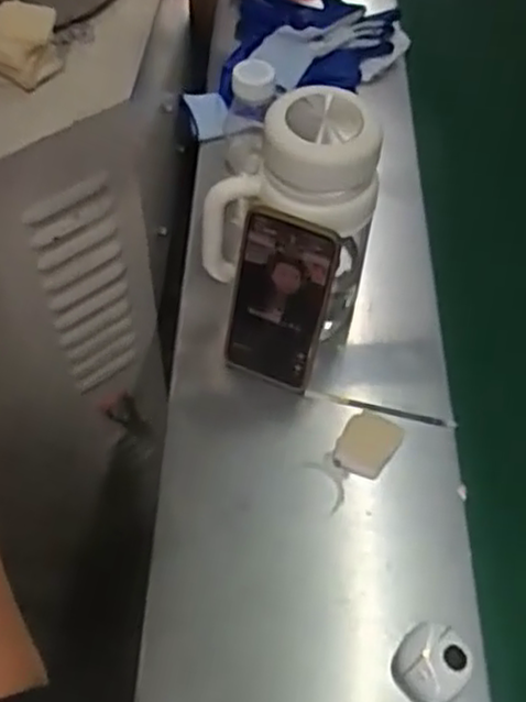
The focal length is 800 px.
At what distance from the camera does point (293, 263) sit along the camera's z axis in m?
0.62

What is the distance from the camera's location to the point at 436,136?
903 millimetres

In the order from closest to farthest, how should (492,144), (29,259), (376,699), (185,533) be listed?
(376,699) → (185,533) → (29,259) → (492,144)

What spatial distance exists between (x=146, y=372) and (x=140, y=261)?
0.740ft

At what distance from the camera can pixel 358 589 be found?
598 millimetres

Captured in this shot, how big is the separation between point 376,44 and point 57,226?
486 millimetres

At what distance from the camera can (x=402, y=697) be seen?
557mm

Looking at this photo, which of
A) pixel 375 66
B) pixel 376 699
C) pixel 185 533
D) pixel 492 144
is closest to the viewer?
pixel 376 699

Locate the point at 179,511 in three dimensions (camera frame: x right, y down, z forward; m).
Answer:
(-0.064, 0.123, 0.628)

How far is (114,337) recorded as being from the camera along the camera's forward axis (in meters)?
0.86

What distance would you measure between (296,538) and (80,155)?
34.1 centimetres

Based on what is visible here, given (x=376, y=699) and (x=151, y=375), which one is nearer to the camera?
(x=376, y=699)

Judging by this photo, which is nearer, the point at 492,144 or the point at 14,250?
the point at 14,250

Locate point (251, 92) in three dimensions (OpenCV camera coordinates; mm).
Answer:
(-11, -240, 726)

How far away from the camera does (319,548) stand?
0.62 m

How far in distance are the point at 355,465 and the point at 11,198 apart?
346mm

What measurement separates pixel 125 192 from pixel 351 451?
297mm

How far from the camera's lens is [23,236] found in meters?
0.67

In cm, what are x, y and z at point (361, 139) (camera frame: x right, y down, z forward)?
(7.2, -15.5, 57.0)

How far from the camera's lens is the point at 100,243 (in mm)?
735

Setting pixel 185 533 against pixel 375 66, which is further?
pixel 375 66

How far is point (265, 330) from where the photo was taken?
26.20 inches

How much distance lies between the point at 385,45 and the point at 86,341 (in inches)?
19.84
